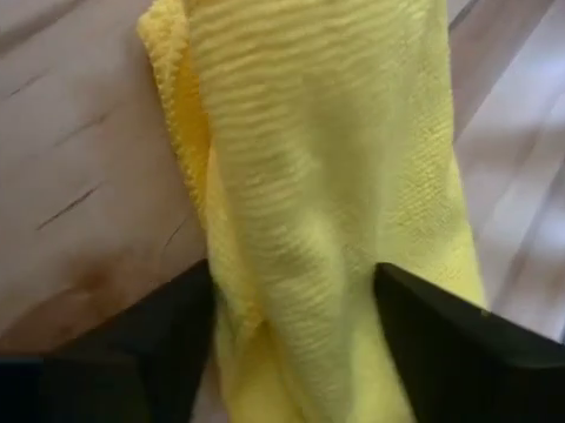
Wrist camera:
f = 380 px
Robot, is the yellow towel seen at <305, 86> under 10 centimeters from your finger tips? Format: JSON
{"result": true}

